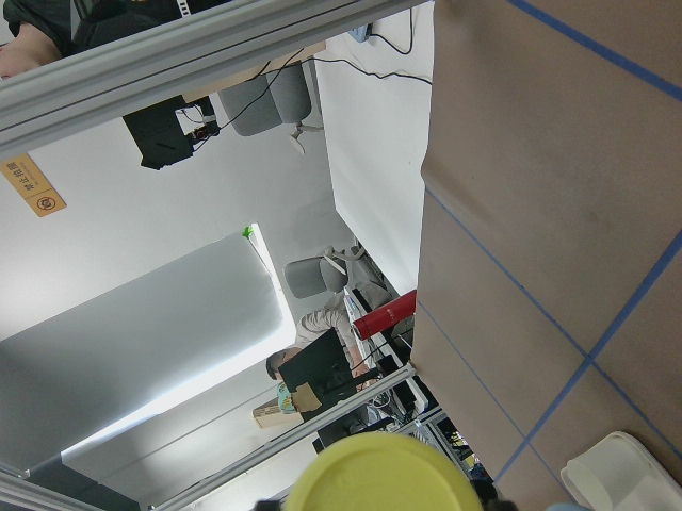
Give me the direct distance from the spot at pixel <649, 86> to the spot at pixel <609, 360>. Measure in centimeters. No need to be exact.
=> It's about 38 cm.
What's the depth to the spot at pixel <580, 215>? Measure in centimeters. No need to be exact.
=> I'd say 58 cm.
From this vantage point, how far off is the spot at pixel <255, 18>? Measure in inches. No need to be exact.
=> 20 in from the camera.
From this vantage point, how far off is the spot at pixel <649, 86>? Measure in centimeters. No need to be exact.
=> Looks like 43 cm.
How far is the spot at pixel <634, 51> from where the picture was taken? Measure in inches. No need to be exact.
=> The camera is 17 in from the spot at pixel <634, 51>.
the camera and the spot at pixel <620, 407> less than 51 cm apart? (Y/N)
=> N
